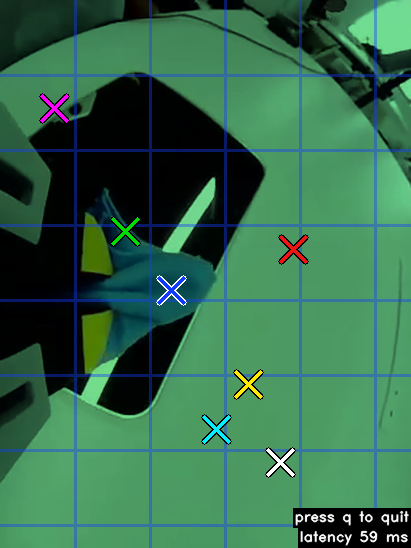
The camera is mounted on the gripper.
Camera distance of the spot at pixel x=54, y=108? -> 137 mm
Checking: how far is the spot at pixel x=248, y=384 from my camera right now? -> 164 mm
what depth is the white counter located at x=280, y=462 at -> 162 mm
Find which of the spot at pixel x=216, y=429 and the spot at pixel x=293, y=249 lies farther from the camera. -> the spot at pixel x=293, y=249
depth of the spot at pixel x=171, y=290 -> 121 mm
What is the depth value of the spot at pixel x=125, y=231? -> 128 mm
